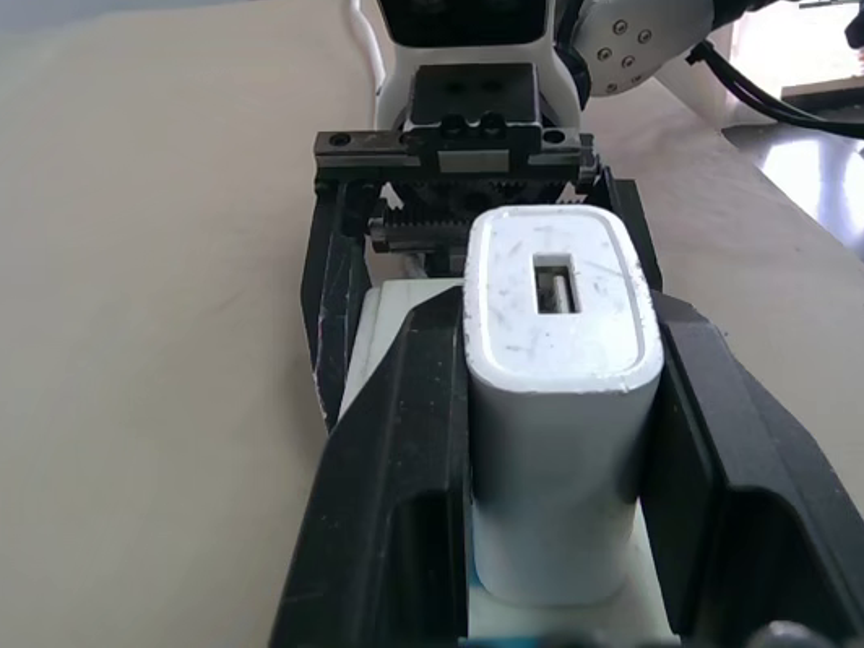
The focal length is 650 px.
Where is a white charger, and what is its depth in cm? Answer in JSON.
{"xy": [564, 348], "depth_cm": 7.2}
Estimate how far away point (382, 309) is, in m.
0.14
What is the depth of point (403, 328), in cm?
8.2
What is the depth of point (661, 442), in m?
0.07
